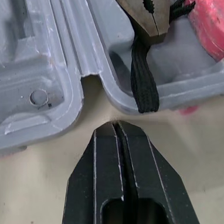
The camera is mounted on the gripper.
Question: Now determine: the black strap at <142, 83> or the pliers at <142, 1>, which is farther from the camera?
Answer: The pliers is the more distant one.

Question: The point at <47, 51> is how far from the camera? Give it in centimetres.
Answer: Roughly 10.1 centimetres from the viewpoint.

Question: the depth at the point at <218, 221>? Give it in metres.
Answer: Depth: 0.102 metres.

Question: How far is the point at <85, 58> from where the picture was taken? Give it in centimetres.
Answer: I'd say 9.3 centimetres.

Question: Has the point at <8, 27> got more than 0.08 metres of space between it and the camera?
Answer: Yes

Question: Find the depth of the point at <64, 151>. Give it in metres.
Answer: It's 0.103 metres away.

